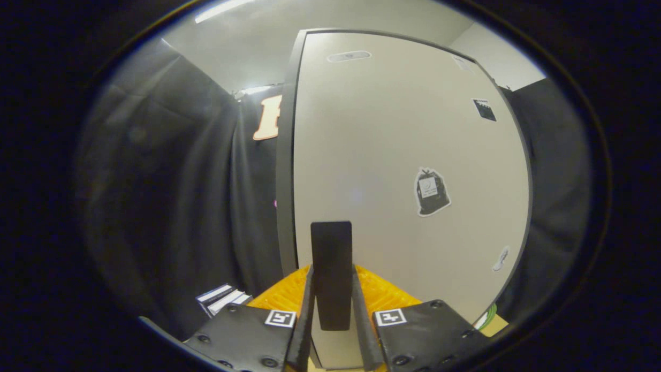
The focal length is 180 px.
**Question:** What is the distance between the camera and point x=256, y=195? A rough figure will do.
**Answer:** Estimated at 72 centimetres.

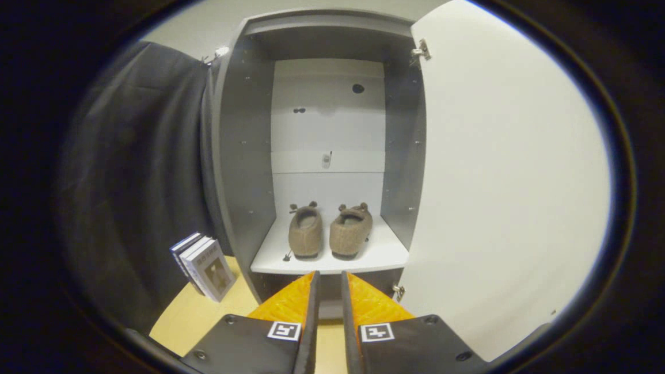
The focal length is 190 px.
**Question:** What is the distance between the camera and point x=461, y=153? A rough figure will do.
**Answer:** Estimated at 20 centimetres.

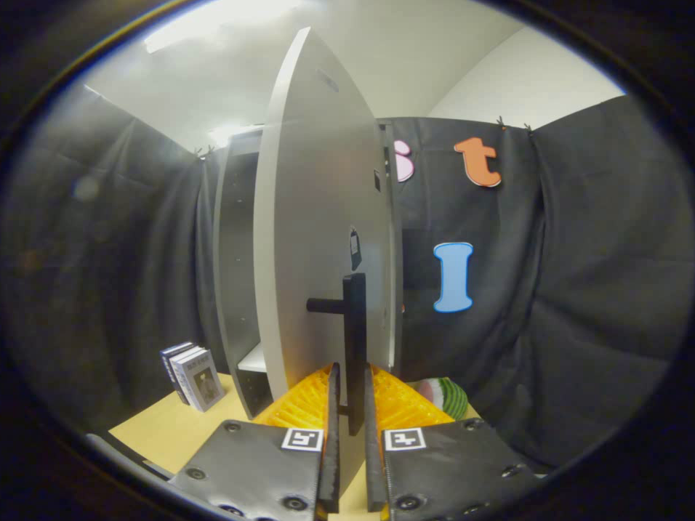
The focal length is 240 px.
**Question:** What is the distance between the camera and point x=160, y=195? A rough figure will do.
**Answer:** Estimated at 79 centimetres.

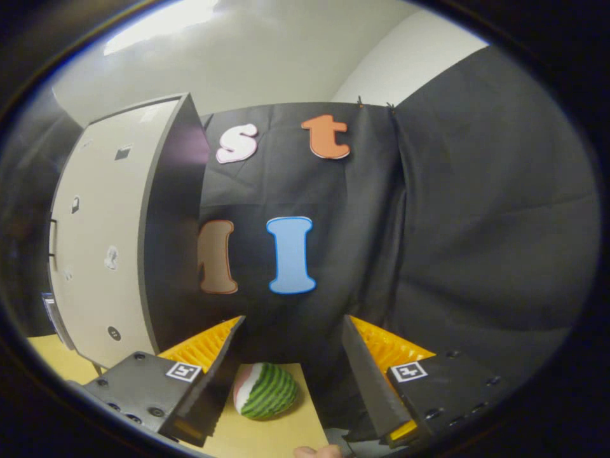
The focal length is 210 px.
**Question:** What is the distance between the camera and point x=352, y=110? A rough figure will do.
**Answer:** Estimated at 81 centimetres.

